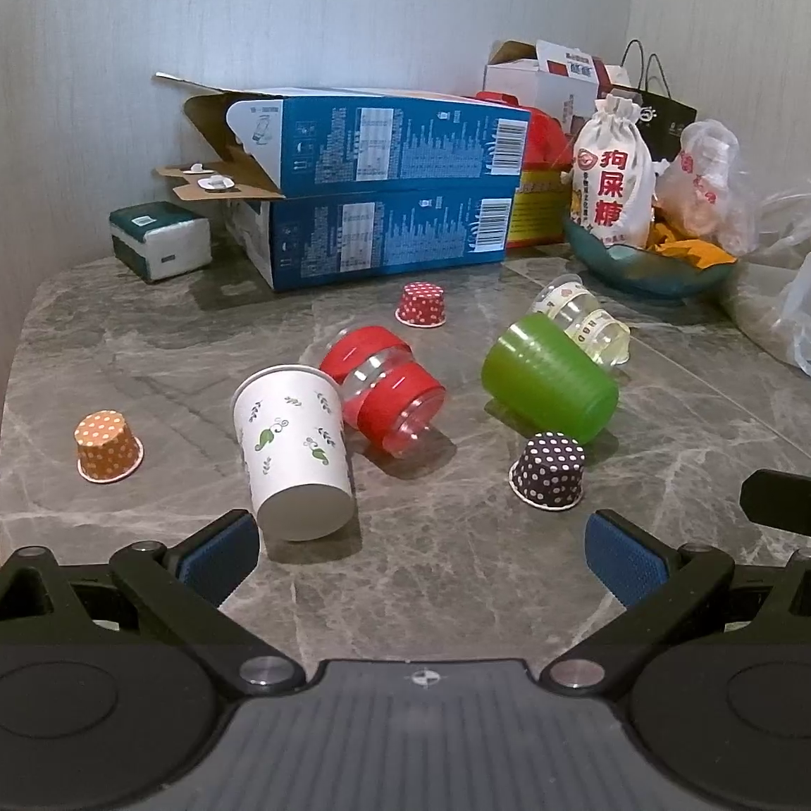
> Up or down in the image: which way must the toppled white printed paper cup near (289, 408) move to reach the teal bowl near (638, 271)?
up
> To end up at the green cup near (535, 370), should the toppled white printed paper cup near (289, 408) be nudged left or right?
right
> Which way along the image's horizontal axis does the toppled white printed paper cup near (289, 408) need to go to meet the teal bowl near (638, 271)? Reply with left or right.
right
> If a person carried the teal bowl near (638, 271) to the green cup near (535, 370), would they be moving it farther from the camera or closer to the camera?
closer
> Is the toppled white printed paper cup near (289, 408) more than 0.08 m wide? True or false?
false
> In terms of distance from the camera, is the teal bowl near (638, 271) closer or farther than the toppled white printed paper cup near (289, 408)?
farther
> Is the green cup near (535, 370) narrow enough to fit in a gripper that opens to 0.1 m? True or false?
true
